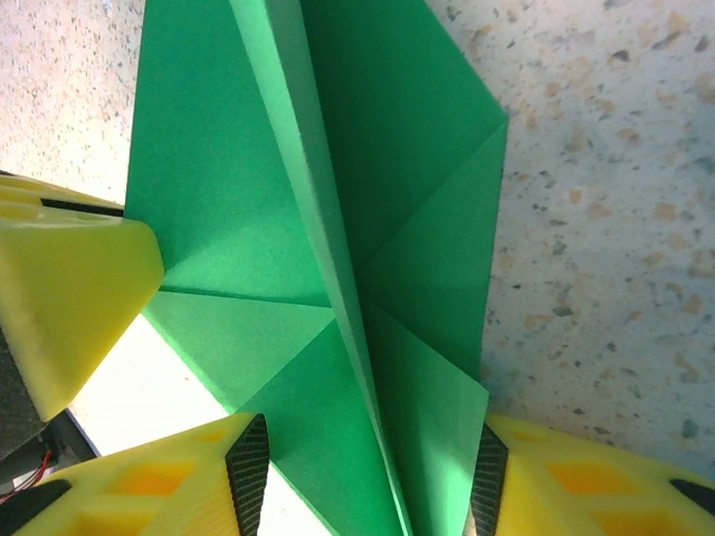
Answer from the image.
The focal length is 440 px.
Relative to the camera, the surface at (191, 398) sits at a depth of 19.3 centimetres.
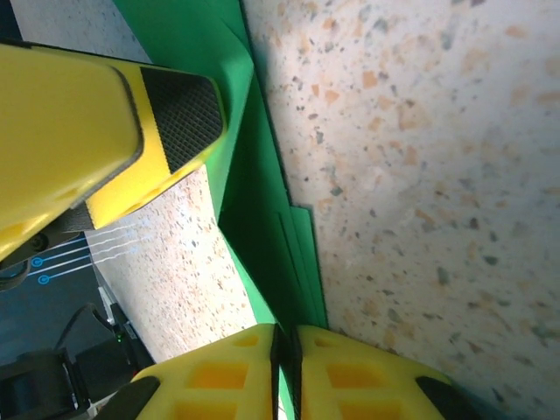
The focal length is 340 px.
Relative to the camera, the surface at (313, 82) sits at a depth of 6.8 centimetres.
